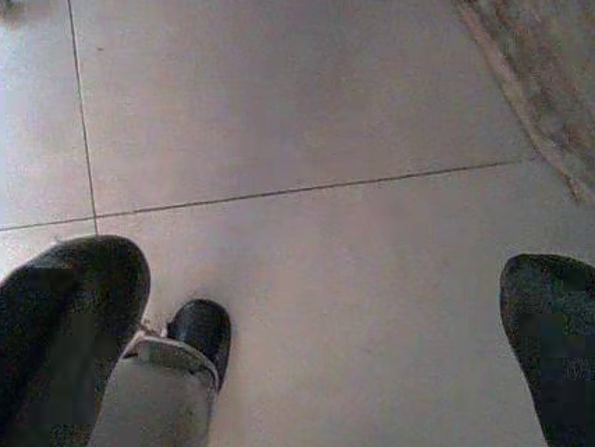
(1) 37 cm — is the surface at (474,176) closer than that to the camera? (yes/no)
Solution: No.
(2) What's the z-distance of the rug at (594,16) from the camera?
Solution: About 66.0 cm from the camera.
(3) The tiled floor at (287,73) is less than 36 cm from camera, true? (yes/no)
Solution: No.
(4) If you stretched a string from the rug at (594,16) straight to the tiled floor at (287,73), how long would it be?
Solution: Roughly 36.1 cm.
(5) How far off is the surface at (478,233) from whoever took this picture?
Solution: The camera is 65.4 cm from the surface at (478,233).
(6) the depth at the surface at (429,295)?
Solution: Close to 64.6 cm.
